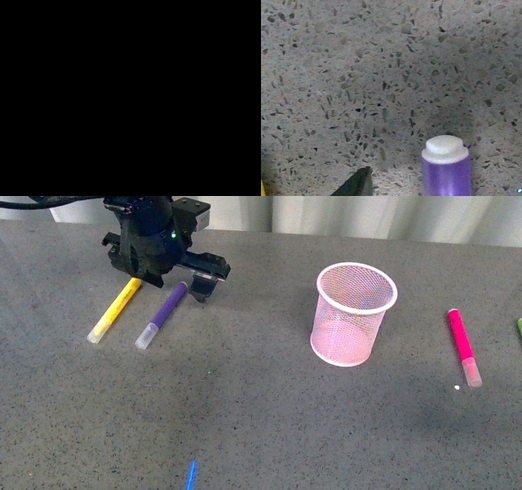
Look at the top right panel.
(1) Is the camera more than 5.3 centimeters away from the spot at pixel column 416, row 144?
A. No B. Yes
Solution: B.
(2) Identify the one closer to the camera: the spot at pixel column 481, row 66 or the spot at pixel column 300, row 175.
A. the spot at pixel column 300, row 175 B. the spot at pixel column 481, row 66
Solution: B.
(3) What is the Euclidean distance between the spot at pixel column 416, row 144 and the spot at pixel column 495, row 48?
A. 4.1 centimeters B. 5.7 centimeters C. 8.1 centimeters
Solution: A.
(4) does the camera sit more than 5 centimeters from the spot at pixel column 406, row 154
A. No B. Yes
Solution: B.
(5) What depth would a depth sensor at the camera report for the spot at pixel column 352, row 118?
A. 6.5 centimeters B. 11.0 centimeters
Solution: B.
(6) How far into the scene is the spot at pixel column 495, row 48, counting from the camera?
A. 14.4 centimeters B. 9.5 centimeters
Solution: B.
(7) How far back from the lens is the spot at pixel column 309, row 2?
A. 5.0 centimeters B. 10.9 centimeters
Solution: B.
